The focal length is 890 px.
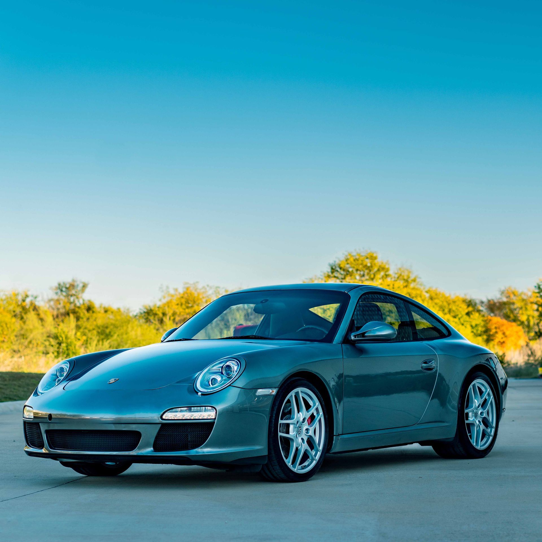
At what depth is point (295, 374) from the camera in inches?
247

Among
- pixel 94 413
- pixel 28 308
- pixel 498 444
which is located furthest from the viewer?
pixel 28 308

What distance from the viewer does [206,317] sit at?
7707mm

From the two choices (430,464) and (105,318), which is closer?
(430,464)

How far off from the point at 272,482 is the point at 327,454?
1.48 m

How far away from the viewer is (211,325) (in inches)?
297

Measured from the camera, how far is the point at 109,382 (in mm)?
6230

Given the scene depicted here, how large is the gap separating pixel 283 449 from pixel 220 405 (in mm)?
667

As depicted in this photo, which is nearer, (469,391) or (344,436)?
(344,436)

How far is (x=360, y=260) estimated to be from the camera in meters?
42.5

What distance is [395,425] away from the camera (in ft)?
23.4

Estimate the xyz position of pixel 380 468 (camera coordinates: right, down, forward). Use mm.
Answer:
(885, 1591, 7199)

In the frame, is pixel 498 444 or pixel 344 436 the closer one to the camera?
pixel 344 436

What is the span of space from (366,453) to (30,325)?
24.0 meters

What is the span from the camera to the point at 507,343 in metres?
76.2

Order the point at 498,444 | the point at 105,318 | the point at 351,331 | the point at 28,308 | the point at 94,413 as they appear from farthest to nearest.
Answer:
1. the point at 28,308
2. the point at 105,318
3. the point at 498,444
4. the point at 351,331
5. the point at 94,413

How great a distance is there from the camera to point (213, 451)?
5781 millimetres

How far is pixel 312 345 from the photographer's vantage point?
6.59 metres

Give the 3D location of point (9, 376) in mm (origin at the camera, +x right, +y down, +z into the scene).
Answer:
(-5928, 2394, 20203)

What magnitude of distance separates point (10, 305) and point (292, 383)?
3152 centimetres

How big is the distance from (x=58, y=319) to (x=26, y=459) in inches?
1549

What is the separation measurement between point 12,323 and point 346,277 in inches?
664

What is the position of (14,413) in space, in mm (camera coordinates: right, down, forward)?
(-4264, 2372, 14836)
